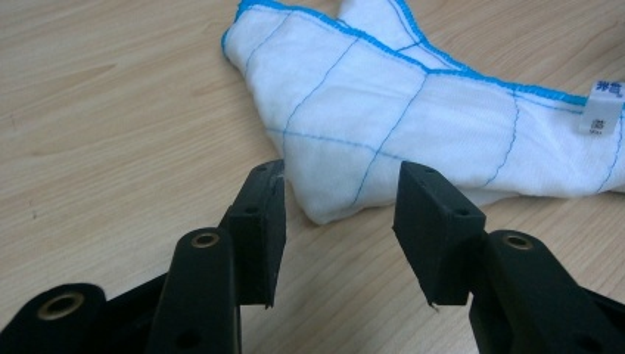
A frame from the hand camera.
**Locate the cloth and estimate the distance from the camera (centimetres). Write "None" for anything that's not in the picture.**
column 383, row 103, 15 centimeters

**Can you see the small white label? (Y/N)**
Y.

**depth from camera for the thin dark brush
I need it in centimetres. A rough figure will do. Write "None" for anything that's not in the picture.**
None

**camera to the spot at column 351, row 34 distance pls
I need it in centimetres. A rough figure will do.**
19

